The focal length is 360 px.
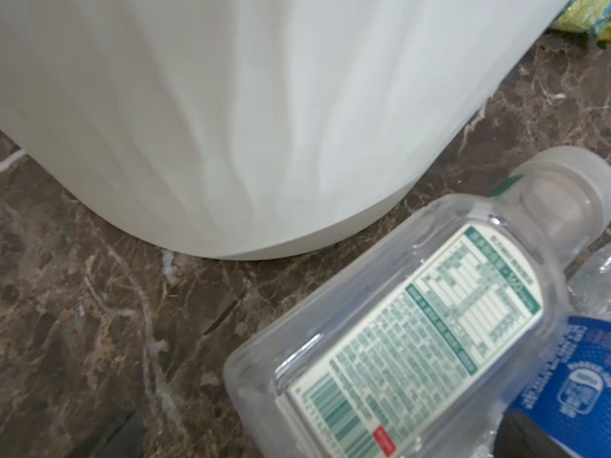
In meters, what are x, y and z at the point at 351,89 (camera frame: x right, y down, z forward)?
(0.009, -0.024, 0.066)

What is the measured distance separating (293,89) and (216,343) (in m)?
0.111

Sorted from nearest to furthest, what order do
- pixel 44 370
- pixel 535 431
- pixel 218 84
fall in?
1. pixel 218 84
2. pixel 535 431
3. pixel 44 370

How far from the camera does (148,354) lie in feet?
0.467

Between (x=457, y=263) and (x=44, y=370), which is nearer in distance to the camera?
(x=457, y=263)

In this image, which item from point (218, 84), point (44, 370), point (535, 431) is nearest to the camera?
point (218, 84)

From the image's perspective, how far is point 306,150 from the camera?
3.21 inches

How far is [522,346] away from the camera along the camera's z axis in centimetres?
9.9

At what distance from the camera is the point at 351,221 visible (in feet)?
0.463

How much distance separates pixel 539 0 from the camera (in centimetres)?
6.9

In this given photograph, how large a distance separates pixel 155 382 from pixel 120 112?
0.343ft

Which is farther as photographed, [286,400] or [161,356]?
[161,356]

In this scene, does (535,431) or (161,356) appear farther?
(161,356)

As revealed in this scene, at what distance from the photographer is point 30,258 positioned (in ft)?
0.500

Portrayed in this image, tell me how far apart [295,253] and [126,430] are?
0.087 meters

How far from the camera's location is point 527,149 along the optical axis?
7.83 inches

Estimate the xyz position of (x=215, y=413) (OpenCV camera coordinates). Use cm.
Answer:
(-3.3, 6.4, 13.6)

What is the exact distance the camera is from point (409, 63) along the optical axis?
64mm

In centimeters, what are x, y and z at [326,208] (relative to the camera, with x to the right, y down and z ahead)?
(0.7, -0.6, 11.8)

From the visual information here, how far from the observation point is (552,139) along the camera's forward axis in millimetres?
203

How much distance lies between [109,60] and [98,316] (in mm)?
117

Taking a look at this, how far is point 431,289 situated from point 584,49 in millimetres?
247

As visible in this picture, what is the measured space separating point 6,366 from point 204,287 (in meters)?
0.073
